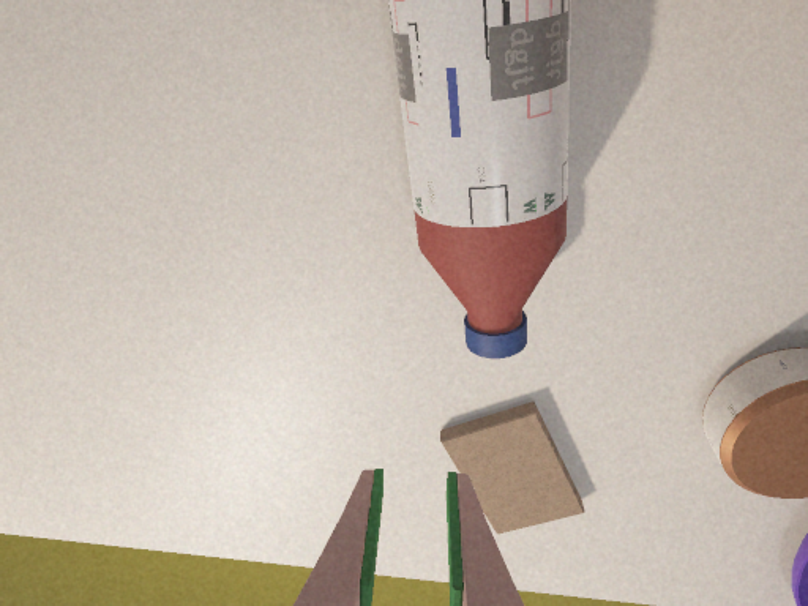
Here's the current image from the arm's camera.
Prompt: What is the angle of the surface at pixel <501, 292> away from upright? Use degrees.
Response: ~62°

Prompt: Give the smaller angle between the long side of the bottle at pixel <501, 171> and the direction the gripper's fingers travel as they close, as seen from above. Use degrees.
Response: ~82°

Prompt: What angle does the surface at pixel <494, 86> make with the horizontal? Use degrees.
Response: ~6°

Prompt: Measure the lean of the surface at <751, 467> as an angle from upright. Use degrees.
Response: ~90°

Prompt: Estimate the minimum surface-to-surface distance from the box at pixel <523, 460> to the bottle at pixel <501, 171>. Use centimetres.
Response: ~6.9 cm

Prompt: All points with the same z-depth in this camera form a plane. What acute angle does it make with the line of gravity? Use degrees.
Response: ~59°

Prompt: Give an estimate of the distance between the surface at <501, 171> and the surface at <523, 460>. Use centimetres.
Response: ~20.8 cm

